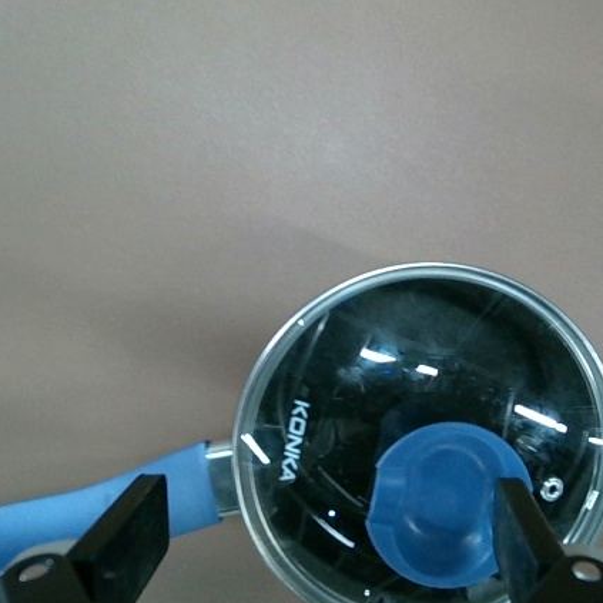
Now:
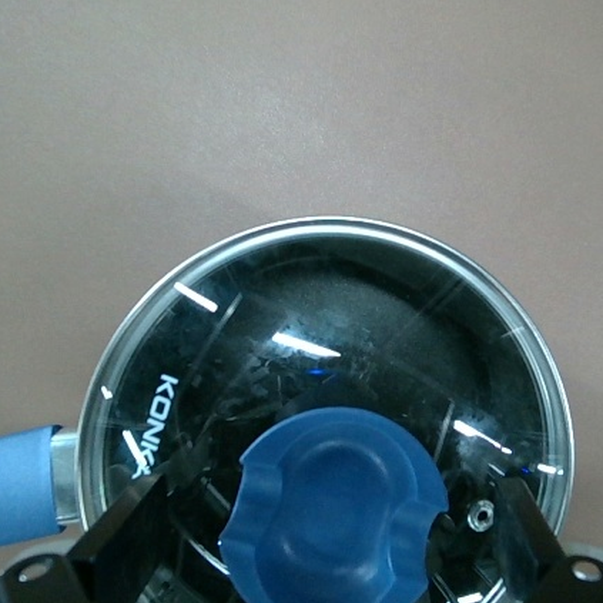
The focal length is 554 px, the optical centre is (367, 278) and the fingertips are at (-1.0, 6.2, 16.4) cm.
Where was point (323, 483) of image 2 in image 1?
[435, 476]
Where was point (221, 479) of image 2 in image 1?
[351, 476]
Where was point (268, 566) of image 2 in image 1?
[402, 540]
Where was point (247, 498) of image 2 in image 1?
[383, 492]
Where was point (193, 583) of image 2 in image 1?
[311, 547]
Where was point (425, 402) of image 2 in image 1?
[493, 395]
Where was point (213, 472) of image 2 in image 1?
[340, 471]
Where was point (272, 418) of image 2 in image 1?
[380, 424]
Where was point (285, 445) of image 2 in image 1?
[407, 452]
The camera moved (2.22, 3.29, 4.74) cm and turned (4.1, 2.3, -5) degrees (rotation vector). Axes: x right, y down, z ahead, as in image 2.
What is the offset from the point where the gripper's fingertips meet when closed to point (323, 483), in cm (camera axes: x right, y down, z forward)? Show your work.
In image 1: (435, 476)
Lens distortion: small
Without the rotation = (435, 476) rotated by (-4.1, -2.3, 5) degrees = (395, 526)
Disparity in x = 395 - 323 = 72 px
Pixels from centre = 395 - 367 = 28 px
Depth = (focal length * move right - pixels from centre * move ahead) / disparity = (554 * 2.22 - 28 * 4.74) / 72 = (1229.88 - 132.72) / 72 = 1097.16 / 72 = 15.2 cm
Right of the camera = (x - centre x) * depth / focal length = (323 - 367) * 15.2 / 554 = -1.2 cm
Down from the camera = (y - centre y) * depth / focal length = (483 - 278) * 15.2 / 554 = 5.6 cm
From the fingertips = (right, down, depth) - fingertips = (-1.2, 5.6, 15.2) - (-1.0, 6.2, 16.4) = (-0.2, -0.6, -1.2) cm
Would the fingertips close on that exact spot? yes
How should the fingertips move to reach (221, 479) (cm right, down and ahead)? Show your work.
In image 1: (351, 476)
Lens distortion: small
Without the rotation = (351, 476) rotated by (-4.1, -2.3, 5) degrees = (308, 519)
Disparity in x = 308 - 221 = 87 px
Pixels from centre = 308 - 367 = -59 px
Depth = (focal length * move right - pixels from centre * move ahead) / disparity = (554 * 2.22 - (-59) * 4.74) / 87 = (1229.88 - (-279.66)) / 87 = 1509.54 / 87 = 17.4 cm
Right of the camera = (x - centre x) * depth / focal length = (221 - 367) * 17.4 / 554 = -4.6 cm
Down from the camera = (y - centre y) * depth / focal length = (479 - 278) * 17.4 / 554 = 6.3 cm
From the fingertips = (right, down, depth) - fingertips = (-4.6, 6.3, 17.4) - (-1.0, 6.2, 16.4) = (-3.6, 0.1, 1.0) cm
Would the fingertips close on that exact spot? maybe
